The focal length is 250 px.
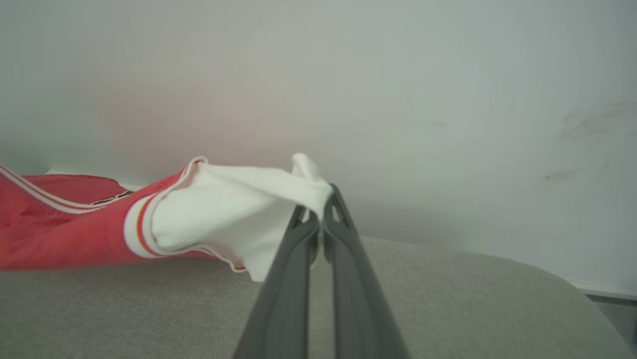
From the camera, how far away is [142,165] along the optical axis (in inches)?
16.92

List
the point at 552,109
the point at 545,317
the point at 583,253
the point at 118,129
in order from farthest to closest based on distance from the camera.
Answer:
the point at 583,253, the point at 118,129, the point at 552,109, the point at 545,317

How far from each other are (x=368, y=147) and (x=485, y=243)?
13.59 inches

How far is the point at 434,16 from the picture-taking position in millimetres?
240

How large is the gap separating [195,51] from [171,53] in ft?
0.110

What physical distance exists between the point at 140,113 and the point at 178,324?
31.1 centimetres

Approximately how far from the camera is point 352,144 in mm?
357

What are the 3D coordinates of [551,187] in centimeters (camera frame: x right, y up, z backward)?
(37.6, -1.7, -37.2)

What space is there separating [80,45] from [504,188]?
642 mm

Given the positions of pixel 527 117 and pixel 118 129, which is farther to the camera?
pixel 118 129

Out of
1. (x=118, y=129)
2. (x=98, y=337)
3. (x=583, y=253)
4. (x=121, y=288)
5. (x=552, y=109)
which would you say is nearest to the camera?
(x=98, y=337)

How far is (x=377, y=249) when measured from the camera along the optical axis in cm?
28.1

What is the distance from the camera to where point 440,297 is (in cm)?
23.9

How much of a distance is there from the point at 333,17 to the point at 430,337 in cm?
32.2

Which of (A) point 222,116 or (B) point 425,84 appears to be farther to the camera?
(A) point 222,116

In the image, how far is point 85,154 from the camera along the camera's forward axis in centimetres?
42.7

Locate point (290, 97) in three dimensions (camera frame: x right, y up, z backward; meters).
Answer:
(-0.034, 0.103, -0.317)

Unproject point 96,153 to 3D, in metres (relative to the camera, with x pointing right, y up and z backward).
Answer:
(-0.397, 0.042, -0.422)

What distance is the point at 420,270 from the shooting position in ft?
0.859

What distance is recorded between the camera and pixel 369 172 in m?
0.390

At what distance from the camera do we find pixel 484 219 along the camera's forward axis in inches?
17.31

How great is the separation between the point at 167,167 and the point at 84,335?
0.305 meters

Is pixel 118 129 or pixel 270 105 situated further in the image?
pixel 118 129
